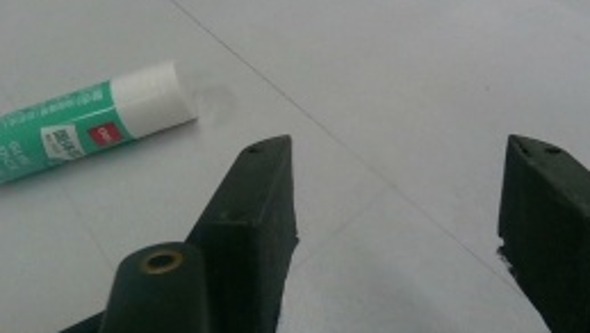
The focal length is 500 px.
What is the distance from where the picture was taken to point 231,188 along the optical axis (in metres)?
0.09

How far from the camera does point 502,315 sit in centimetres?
14.4

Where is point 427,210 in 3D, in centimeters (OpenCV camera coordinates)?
(4.6, 1.5, 16.9)

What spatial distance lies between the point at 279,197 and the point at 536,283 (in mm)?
48

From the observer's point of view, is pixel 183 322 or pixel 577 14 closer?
pixel 183 322

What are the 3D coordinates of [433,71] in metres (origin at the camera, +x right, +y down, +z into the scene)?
(0.059, -0.040, 0.204)

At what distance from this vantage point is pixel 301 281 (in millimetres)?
164

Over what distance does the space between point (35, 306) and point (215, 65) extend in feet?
0.39

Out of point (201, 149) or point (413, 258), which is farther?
point (201, 149)

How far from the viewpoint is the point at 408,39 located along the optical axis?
0.22 meters

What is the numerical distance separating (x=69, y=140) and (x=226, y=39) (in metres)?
0.09

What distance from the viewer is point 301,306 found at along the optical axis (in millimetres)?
159

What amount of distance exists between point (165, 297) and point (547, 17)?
212mm

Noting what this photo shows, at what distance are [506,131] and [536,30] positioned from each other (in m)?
0.06

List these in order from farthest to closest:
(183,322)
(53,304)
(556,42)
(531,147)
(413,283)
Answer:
(556,42), (53,304), (413,283), (531,147), (183,322)

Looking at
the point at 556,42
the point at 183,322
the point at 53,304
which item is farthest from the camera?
the point at 556,42

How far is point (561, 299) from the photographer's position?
0.248 ft

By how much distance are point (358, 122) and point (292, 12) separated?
0.264 ft

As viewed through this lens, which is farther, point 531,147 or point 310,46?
point 310,46

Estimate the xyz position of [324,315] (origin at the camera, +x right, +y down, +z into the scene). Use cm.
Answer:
(1.0, 4.6, 15.6)

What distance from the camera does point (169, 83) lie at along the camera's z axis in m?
0.20

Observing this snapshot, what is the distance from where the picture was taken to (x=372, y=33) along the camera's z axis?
0.739 feet

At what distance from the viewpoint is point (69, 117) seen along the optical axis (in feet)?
0.64
